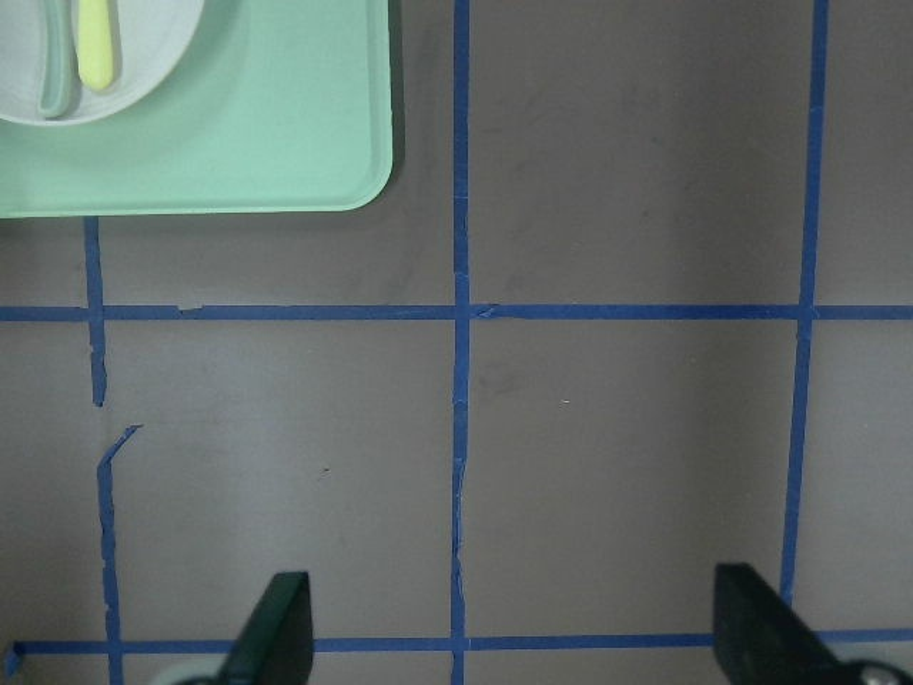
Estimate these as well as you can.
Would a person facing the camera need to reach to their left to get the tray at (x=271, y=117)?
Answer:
no
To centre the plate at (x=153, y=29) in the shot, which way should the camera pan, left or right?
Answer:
left
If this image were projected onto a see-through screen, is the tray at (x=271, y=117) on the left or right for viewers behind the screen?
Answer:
right
